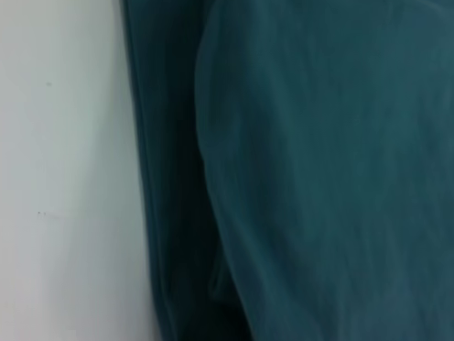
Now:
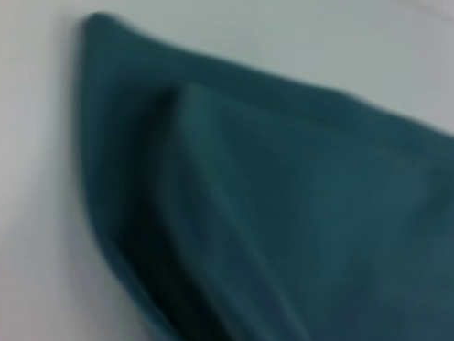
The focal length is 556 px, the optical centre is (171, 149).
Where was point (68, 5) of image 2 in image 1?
out of view
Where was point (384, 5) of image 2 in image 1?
out of view
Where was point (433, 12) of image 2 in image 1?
out of view
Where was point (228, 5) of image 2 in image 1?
out of view
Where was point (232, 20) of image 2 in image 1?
out of view
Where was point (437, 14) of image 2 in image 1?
out of view
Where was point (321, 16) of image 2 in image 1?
out of view
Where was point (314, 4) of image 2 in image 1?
out of view
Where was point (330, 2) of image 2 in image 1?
out of view
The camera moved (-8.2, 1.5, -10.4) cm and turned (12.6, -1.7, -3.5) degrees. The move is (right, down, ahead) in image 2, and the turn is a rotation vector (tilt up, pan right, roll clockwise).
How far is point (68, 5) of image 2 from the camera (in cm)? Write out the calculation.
Same point in image 1: out of view, so can't triangulate
Estimated depth ≈ 28.5 cm
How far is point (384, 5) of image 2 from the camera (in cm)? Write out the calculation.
Same point in image 1: out of view, so can't triangulate
Estimated depth ≈ 44.7 cm
